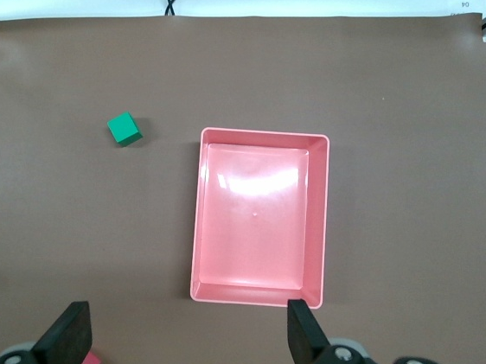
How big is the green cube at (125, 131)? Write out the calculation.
Real span ≈ 6.0 cm
Edges: (117, 117), (131, 142)
Apparent span = √((131 − 117)² + (142 − 117)²) = 29 px
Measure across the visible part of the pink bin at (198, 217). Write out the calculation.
Real span ≈ 32.8 cm
Edges: (255, 303), (266, 132)
Apparent span = √((266 − 255)² + (303 − 132)²) = 171 px
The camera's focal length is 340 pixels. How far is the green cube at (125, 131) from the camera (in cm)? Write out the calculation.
Depth = focal length × real span ÷ apparent span = 340 × 6.0 ÷ 29 = 70.3 cm
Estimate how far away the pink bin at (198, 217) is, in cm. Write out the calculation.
Depth = focal length × real span ÷ apparent span = 340 × 32.8 ÷ 171 = 65.2 cm
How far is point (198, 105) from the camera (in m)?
0.735
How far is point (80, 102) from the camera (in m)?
0.739
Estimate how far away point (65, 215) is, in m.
0.720
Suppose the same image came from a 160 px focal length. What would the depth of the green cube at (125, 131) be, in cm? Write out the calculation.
Depth = focal length × real span ÷ apparent span = 160 × 6.0 ÷ 29 = 33.1 cm
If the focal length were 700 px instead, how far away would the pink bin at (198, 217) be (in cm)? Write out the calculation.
Depth = focal length × real span ÷ apparent span = 700 × 32.8 ÷ 171 = 134.3 cm
